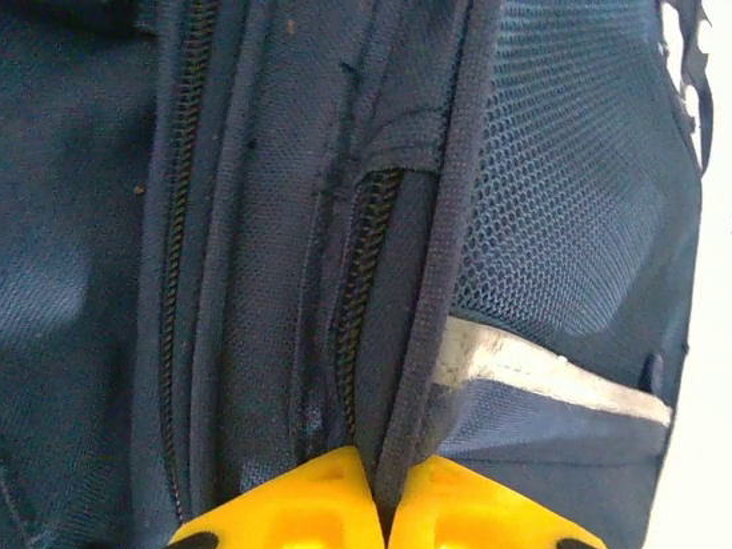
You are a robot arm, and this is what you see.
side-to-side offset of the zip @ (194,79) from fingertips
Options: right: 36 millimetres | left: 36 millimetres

left: 36 millimetres

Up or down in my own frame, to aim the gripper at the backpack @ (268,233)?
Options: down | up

up

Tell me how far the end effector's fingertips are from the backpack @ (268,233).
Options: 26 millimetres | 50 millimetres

50 millimetres

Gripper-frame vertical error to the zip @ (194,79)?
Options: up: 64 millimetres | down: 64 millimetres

up: 64 millimetres

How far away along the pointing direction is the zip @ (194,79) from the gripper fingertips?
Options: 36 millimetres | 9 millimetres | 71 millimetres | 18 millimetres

36 millimetres

